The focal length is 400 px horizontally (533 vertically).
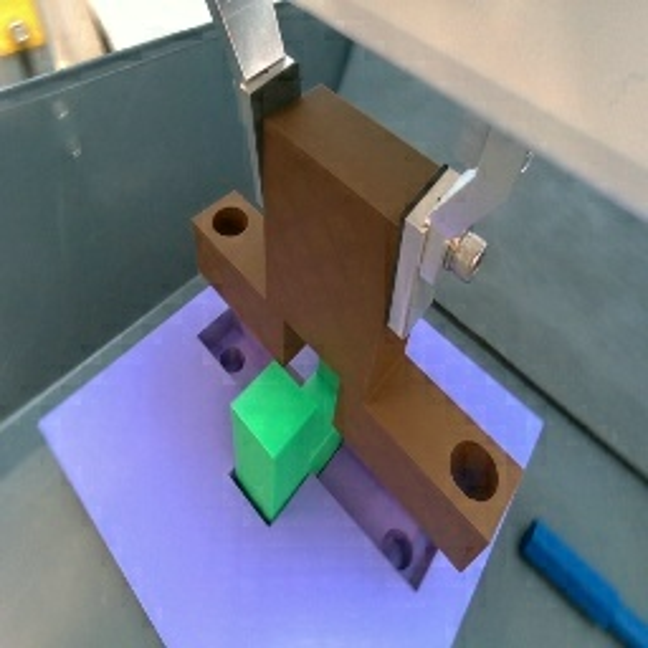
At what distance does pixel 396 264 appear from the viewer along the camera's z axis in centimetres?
12.1

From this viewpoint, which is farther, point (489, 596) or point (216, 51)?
point (216, 51)

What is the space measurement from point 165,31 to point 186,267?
0.497 ft

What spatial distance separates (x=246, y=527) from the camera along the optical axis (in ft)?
0.701

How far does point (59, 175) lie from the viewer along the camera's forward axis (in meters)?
0.272

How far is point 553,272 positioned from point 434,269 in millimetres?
289

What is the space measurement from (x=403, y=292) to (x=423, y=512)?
0.257 ft

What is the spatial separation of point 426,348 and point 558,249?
5.96 inches

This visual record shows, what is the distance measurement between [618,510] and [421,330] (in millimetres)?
188

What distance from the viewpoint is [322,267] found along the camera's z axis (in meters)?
0.143

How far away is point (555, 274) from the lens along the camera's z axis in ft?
1.122

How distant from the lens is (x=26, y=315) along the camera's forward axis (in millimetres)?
279

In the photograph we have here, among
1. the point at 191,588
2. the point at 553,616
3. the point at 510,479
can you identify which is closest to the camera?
the point at 510,479

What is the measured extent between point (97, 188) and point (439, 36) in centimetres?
29.0

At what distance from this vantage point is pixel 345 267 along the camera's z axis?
0.134m

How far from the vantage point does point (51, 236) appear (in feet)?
0.913

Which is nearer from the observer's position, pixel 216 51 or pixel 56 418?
pixel 56 418

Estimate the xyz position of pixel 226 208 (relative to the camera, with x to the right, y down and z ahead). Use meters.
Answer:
(-0.050, -0.047, 0.217)

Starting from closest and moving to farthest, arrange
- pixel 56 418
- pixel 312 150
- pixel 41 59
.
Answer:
pixel 312 150, pixel 56 418, pixel 41 59

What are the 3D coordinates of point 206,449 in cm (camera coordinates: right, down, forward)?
(-6.6, 5.6, 23.4)

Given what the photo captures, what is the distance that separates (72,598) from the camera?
23.3cm

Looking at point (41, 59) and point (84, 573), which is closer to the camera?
point (84, 573)

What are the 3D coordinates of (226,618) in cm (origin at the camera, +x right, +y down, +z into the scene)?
(-4.4, 10.8, 19.1)
